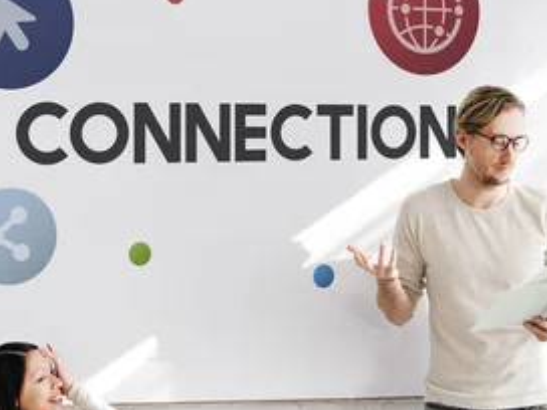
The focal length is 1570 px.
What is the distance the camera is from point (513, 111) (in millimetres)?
4992

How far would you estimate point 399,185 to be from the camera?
543cm

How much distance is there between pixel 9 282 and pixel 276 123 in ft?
3.40

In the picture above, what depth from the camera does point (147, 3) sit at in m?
5.39

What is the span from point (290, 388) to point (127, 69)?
122cm

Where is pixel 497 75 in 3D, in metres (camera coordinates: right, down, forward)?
(0.79, -0.46, 5.51)

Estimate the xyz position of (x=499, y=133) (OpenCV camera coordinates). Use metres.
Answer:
(0.72, -0.23, 4.98)

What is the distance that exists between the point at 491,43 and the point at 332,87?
593mm

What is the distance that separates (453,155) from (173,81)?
99cm

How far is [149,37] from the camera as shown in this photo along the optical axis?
538 centimetres

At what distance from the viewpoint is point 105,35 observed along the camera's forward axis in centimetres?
537

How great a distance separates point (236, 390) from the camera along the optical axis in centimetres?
536

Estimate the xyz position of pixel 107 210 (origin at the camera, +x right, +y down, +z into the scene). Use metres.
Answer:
(-0.55, 0.02, 5.34)

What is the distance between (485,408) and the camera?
501cm

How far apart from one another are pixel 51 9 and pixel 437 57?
133 cm

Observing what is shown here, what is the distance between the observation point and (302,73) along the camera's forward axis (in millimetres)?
5422

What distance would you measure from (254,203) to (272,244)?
15 centimetres

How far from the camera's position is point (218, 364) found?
5.36m
